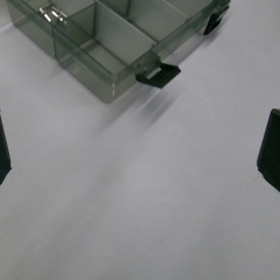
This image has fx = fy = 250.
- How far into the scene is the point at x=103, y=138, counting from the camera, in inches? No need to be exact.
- 8 inches.
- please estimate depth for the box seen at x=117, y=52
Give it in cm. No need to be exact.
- 23 centimeters.
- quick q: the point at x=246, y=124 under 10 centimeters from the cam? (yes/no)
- No.
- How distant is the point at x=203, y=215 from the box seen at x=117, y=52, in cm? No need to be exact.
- 16 centimeters.
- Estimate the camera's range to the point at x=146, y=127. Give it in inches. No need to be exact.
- 8 inches.
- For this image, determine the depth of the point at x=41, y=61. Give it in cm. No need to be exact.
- 22 centimeters.
